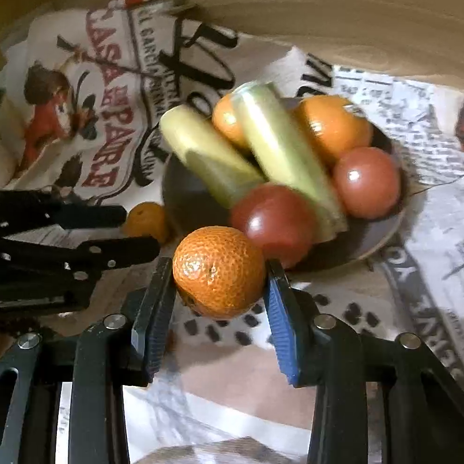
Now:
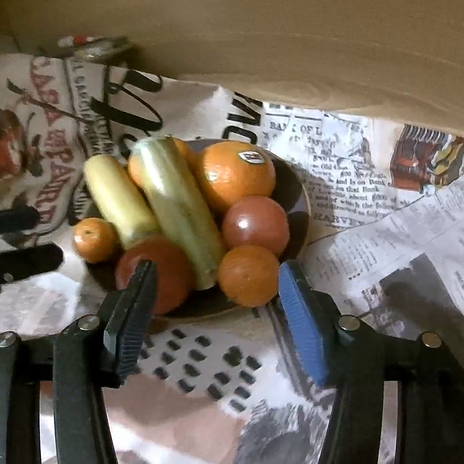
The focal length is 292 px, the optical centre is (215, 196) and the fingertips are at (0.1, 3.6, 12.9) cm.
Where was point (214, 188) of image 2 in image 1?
[321, 139]
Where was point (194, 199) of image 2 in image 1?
[308, 148]
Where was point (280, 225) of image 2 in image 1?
[392, 177]
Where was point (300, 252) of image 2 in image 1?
[404, 205]
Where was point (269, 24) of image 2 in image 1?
out of view
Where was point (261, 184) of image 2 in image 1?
[363, 137]
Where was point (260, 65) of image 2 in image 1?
[330, 28]
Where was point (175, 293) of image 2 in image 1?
[298, 245]
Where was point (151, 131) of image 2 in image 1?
[222, 90]
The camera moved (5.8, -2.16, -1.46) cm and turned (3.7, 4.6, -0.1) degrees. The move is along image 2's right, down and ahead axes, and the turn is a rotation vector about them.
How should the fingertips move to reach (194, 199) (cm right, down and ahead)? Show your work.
Same point in image 1: (308, 148)
Lens distortion: small
Corrected for the turn = (308, 148) rotated by (-3.7, -4.6, 0.1) degrees = (282, 168)
Shift in x = 282 - 194 = 88 px
Pixels from centre = 282 - 215 = 67 px
Depth = (focal length × move right - pixels from centre × move ahead) / shift = (292 × 5.8 - 67 × (-1.46)) / 88 = (1693.6 - (-97.82)) / 88 = 1791.42 / 88 = 20.4 cm
Right of the camera = (x - centre x) × depth / focal length = (194 - 215) × 20.4 / 292 = -1.5 cm
Down from the camera = (y - centre y) × depth / focal length = (199 - 196) × 20.4 / 292 = 0.2 cm
From the fingertips = (right, down, depth) - fingertips = (-1.5, 0.2, 20.4) - (0.1, 3.6, 12.9) = (-1.6, -3.4, 7.5) cm
If I closed now, would that point be between the fingertips? no
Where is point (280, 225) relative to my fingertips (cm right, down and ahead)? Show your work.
Same point in image 1: (392, 177)
Lens distortion: too large to triangulate
Depth by eye ≈ 18.3 cm
Right of the camera ≈ 4.2 cm
Down from the camera ≈ 1.9 cm
From the fingertips = (right, down, depth) - fingertips = (4.2, 1.9, 18.3) - (0.1, 3.6, 12.9) = (4.1, -1.7, 5.4) cm
If I closed now, would that point be between the fingertips? no
